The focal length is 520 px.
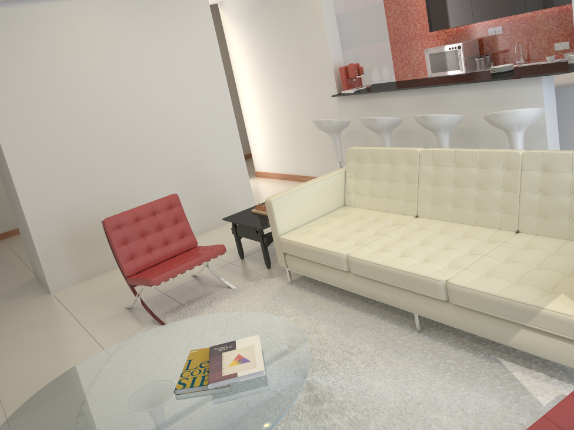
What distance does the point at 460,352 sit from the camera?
9.59 ft

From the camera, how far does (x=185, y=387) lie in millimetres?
2394

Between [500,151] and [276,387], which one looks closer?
[276,387]

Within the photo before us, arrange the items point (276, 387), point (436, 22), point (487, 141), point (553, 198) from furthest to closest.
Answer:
point (436, 22)
point (487, 141)
point (553, 198)
point (276, 387)

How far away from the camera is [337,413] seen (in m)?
2.67

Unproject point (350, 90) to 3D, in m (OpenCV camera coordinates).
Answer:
(0.74, -1.47, 6.04)

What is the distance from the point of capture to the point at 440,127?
470 cm

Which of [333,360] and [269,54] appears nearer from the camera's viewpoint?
[333,360]

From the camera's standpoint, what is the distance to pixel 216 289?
176 inches

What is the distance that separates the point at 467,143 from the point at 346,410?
330 cm

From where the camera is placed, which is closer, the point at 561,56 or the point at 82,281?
the point at 82,281

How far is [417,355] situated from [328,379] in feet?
1.71

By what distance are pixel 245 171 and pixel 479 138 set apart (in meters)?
2.73

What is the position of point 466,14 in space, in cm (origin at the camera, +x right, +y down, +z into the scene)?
(267, -298, 759)

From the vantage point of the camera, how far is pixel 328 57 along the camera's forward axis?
20.4ft

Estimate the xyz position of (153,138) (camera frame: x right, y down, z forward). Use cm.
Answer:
(-145, -83, 561)

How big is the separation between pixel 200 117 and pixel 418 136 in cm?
244

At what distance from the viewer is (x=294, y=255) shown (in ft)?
13.2

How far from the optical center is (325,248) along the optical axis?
11.9 feet

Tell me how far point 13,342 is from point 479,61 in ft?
22.8

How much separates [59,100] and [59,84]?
153 mm

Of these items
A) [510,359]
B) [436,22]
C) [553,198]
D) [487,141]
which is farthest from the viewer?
[436,22]

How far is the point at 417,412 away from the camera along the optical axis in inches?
100
